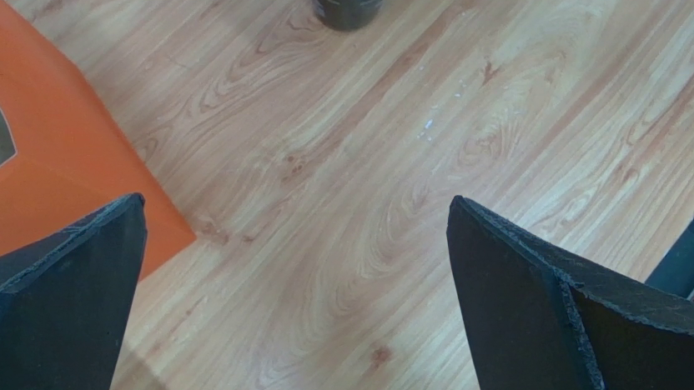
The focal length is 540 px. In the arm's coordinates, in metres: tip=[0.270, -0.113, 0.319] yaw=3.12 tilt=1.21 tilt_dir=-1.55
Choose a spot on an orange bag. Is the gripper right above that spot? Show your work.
Orange bag: pixel (57, 167)
Where the gripper would land: (333, 294)
Error right in the image ≈ -0.110 m
Error up in the image ≈ 0.036 m
Image right, in the arm's axes = (cos(yaw), sin(yaw)) = (cos(3.12), sin(3.12)) = (-1.000, 0.022)
Image up, in the arm's axes = (-sin(yaw), cos(yaw)) = (-0.022, -1.000)
Move = error right × image right + error up × image up = -0.110 × (-1.000, 0.022) + 0.036 × (-0.022, -1.000) = (0.109, -0.038) m
Goal = tip + move = (0.270, -0.113) + (0.109, -0.038) = (0.379, -0.151) m
Length of the move = √(0.109² + (-0.038)²) = 0.115 m
Lined up (within 0.02 m)? 0.115 ≥ 0.02, so no
